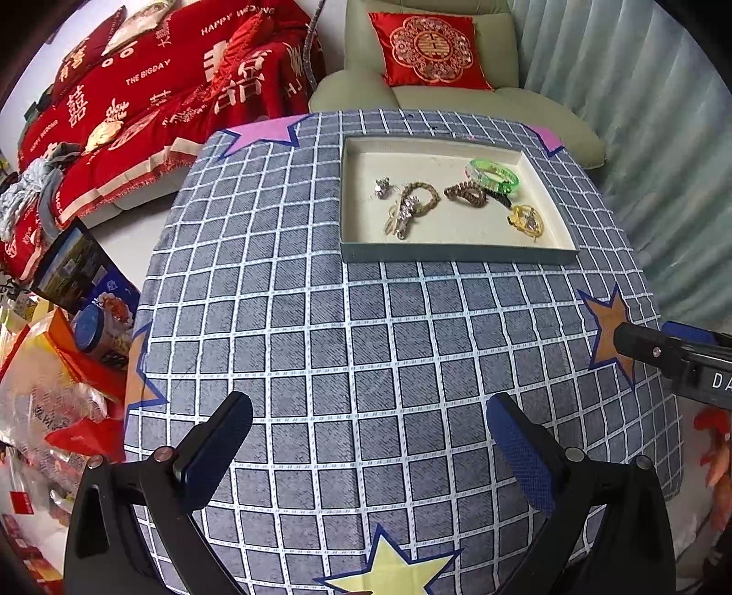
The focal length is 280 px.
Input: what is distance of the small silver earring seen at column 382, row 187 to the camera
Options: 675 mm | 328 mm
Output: 328 mm
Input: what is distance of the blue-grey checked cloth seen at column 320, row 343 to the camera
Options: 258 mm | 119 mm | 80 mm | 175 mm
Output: 258 mm
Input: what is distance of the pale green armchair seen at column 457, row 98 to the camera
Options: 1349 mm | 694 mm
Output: 694 mm
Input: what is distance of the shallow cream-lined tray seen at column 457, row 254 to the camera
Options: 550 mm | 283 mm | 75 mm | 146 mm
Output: 283 mm
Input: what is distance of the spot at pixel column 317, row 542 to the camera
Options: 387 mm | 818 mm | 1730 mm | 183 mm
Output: 183 mm
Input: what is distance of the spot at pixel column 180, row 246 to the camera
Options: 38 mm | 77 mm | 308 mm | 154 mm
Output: 308 mm
